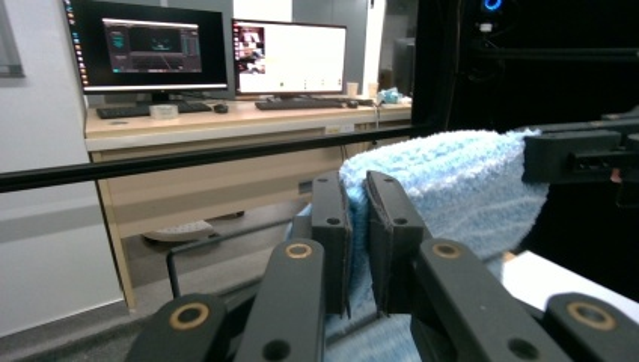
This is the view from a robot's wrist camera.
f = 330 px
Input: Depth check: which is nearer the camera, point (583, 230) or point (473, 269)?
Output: point (473, 269)
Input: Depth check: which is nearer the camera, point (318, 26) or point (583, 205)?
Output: point (583, 205)
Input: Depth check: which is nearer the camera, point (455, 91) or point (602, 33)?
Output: point (602, 33)
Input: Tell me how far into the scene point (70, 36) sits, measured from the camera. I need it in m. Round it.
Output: 1.2
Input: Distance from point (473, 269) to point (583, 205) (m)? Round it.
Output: 1.5
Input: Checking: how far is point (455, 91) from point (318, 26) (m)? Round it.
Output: 0.8
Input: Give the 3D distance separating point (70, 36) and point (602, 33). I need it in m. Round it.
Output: 1.9
